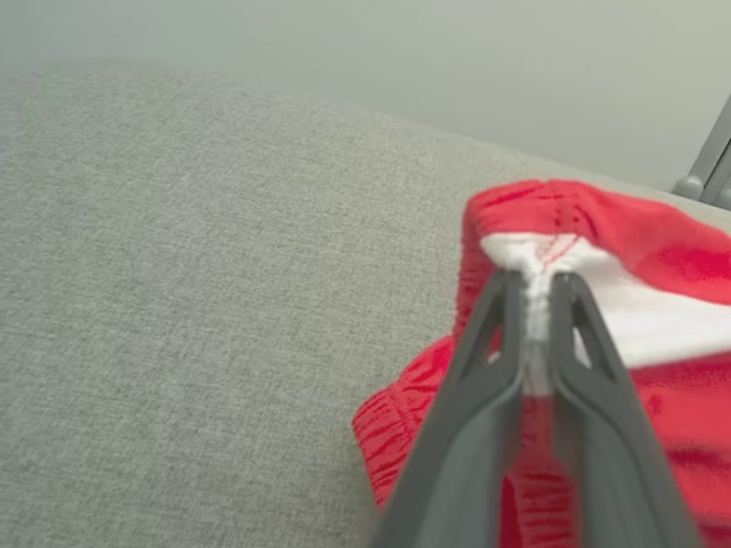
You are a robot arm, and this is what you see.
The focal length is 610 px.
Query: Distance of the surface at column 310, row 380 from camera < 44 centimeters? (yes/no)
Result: yes
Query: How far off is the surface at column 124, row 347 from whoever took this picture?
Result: approx. 23.4 centimeters
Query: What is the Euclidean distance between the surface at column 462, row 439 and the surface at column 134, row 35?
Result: approx. 82.5 centimeters
